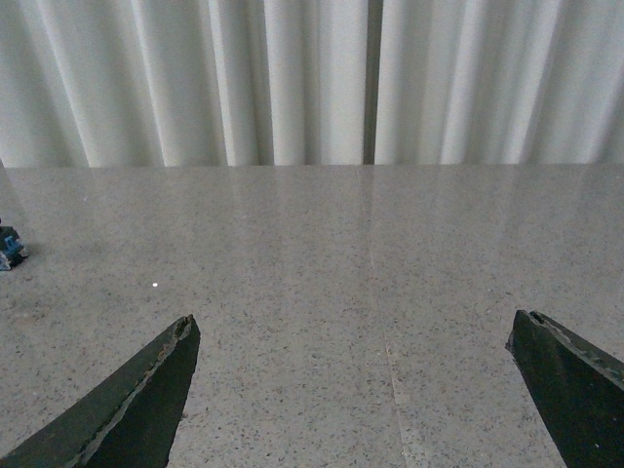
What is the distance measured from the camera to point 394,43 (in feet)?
1.953

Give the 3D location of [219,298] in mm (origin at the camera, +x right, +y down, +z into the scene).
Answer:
(-88, 57, 368)

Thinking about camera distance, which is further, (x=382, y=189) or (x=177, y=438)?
(x=382, y=189)

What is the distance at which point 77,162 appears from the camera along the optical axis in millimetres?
736

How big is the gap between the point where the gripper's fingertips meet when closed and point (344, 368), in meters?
0.209

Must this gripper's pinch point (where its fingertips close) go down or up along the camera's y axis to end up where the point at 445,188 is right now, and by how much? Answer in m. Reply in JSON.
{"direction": "up", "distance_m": 0.098}

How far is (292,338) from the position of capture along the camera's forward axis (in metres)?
0.322

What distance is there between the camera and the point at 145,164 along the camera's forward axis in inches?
29.51

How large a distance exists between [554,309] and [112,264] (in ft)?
1.456

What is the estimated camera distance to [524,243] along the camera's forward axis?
0.447 metres

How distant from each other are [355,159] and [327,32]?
20.8 centimetres

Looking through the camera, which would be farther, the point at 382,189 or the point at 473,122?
the point at 473,122

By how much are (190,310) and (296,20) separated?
1.573ft

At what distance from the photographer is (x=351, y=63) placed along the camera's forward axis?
0.613 metres

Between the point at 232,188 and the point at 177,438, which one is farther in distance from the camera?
the point at 232,188

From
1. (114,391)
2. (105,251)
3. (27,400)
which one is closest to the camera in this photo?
(114,391)

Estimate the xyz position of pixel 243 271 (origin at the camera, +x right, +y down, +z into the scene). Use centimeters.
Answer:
(-7.2, 3.4, 40.6)

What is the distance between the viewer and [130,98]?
0.688m

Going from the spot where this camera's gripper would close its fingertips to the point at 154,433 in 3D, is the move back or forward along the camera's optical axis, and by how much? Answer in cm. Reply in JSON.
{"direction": "back", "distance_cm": 2.3}

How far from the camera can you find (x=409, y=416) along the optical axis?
0.259 meters

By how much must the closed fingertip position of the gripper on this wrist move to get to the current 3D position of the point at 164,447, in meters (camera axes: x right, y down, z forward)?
(-0.040, 0.022, -0.018)

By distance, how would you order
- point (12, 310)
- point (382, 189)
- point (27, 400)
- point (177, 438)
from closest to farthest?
point (177, 438), point (27, 400), point (12, 310), point (382, 189)

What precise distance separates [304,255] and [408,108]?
370 millimetres

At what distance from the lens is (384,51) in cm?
60.4

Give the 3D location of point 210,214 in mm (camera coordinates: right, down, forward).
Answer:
(-138, -33, 523)

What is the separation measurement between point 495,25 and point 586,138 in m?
0.260

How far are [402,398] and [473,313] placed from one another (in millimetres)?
119
